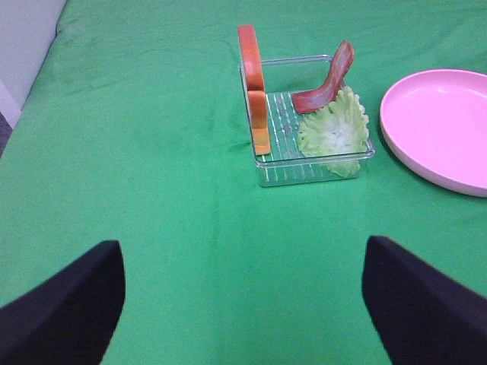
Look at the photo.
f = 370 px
If image x increased to the left instead, would the x of the bread slice at pixel (x=253, y=77) minus the x of the bacon strip at pixel (x=327, y=80) be positive or negative? Answer: positive
If something struck the bacon strip at pixel (x=327, y=80) on its left as seen in the photo, would the bacon strip at pixel (x=327, y=80) move toward the edge or the middle of the frame? Answer: the edge
Is the left half of the image free of the lettuce leaf at pixel (x=333, y=131)? Answer: yes
Which side edge of the image does the bread slice at pixel (x=253, y=77) fail to be nearer to than the lettuce leaf at pixel (x=333, y=131), left or right? Answer: right
